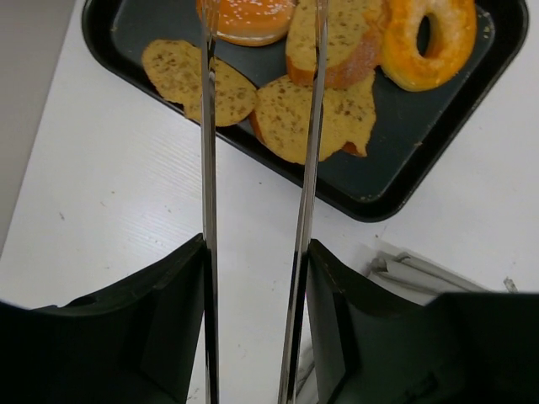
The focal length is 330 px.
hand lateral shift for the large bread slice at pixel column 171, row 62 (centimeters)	left: 8.1
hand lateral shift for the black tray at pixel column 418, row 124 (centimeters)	right: 15.2
